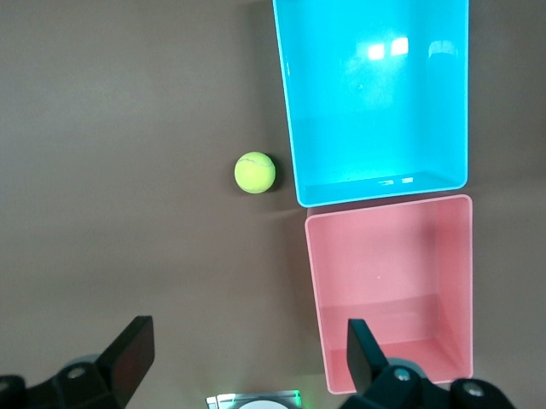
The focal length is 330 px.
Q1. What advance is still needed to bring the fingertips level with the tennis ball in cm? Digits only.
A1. 35.8

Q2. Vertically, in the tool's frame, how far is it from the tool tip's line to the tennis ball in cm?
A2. up: 7.7

